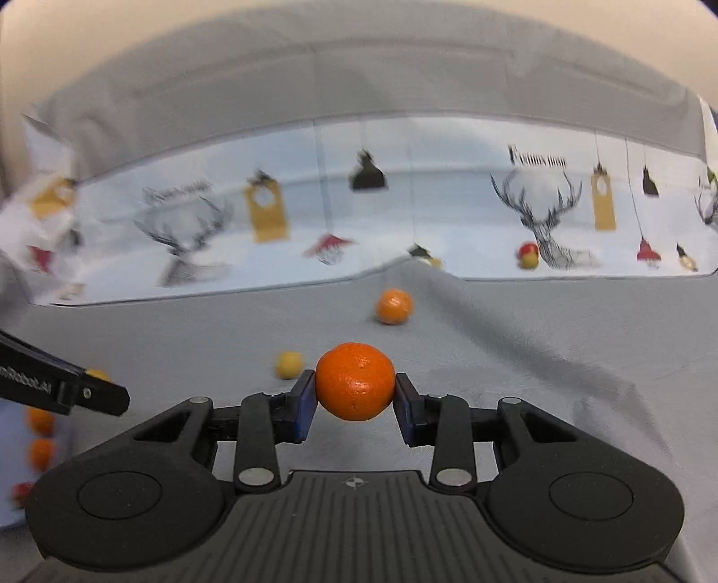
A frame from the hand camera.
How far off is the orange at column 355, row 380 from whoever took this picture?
Roughly 0.123 meters from the viewpoint.
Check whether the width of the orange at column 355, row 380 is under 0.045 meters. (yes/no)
Yes.
